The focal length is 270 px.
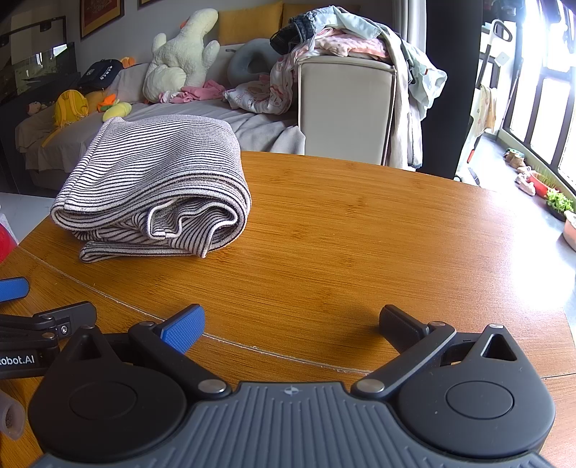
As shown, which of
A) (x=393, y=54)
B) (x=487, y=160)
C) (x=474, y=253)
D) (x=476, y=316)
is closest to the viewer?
(x=476, y=316)

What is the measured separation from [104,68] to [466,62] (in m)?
2.169

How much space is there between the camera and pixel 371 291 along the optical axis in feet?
0.560

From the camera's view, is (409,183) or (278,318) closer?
(278,318)

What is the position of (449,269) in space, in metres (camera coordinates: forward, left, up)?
(0.183, -0.123, -0.020)

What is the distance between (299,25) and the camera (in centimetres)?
50.3

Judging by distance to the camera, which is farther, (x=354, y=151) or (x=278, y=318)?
(x=354, y=151)

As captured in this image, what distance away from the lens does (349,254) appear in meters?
0.197

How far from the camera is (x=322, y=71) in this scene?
0.552 metres

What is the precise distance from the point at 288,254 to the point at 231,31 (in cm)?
149.8

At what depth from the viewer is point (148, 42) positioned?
51.25 inches

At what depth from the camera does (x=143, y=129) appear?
0.219 meters

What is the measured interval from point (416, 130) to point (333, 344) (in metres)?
0.929

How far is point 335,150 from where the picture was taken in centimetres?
66.8

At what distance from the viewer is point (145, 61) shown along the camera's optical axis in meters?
1.392

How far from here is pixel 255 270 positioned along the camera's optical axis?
0.186 metres

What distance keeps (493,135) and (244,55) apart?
3.391m

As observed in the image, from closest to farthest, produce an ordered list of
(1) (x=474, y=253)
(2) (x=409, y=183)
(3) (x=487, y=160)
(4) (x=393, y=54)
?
1. (1) (x=474, y=253)
2. (2) (x=409, y=183)
3. (4) (x=393, y=54)
4. (3) (x=487, y=160)

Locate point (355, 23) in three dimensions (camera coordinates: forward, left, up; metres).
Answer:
(0.490, -0.161, 0.552)

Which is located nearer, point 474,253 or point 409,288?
point 409,288

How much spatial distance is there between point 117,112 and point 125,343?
147.0 centimetres

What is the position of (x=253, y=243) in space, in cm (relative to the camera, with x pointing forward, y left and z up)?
(20.7, 2.9, 0.1)

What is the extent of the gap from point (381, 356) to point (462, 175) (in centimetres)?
159.3
